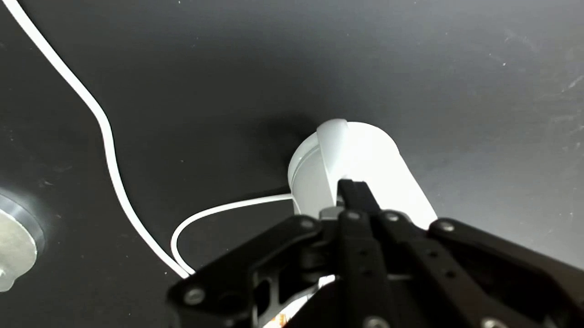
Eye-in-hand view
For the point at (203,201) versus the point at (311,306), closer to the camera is the point at (311,306).
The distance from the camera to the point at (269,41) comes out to 32cm.
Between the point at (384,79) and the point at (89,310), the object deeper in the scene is the point at (89,310).
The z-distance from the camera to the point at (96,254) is 46cm.
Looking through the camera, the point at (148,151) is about 38cm away.
